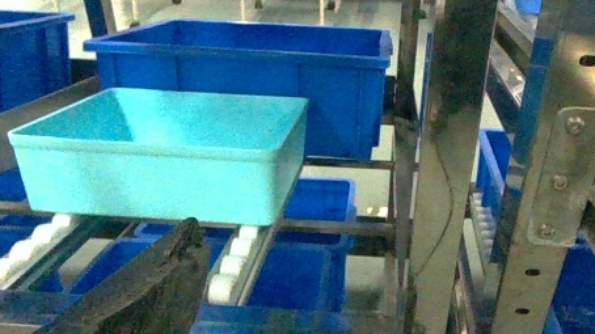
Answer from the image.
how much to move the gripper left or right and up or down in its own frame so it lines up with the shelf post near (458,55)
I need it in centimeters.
3.9 centimeters to the right, 6.1 centimeters down.

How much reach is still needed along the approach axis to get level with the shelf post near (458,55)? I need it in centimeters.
22.8 centimeters.

